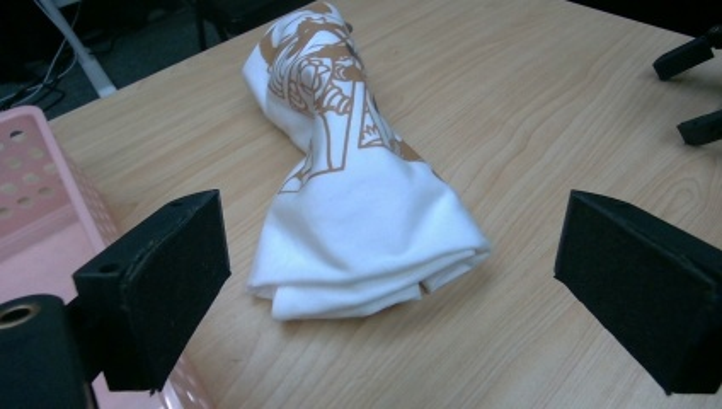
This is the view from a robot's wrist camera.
Please tell me the depth of the surface at (4, 108) as seen from the camera. A rough figure will do.
Answer:
157 cm
If you stretched a string from the cloth at (358, 212) straight to the surface at (498, 348), how long would it be? A rough figure will do.
Answer:
11 cm
How far from the camera would you say the cloth at (358, 212) is? A rough figure will do.
Answer:
22 cm
Which is closer: the surface at (206, 348), the surface at (247, 62)?
Answer:
the surface at (206, 348)
Which has the larger distance to the camera, the surface at (60, 26) or the surface at (389, 138)?
Answer:
the surface at (60, 26)
Say how far the surface at (555, 370) is from the surface at (389, 138). A rough figure will do.
Answer:
17 cm
What distance separates the surface at (555, 370) from the camera? A rough figure will do.
Answer:
21 cm
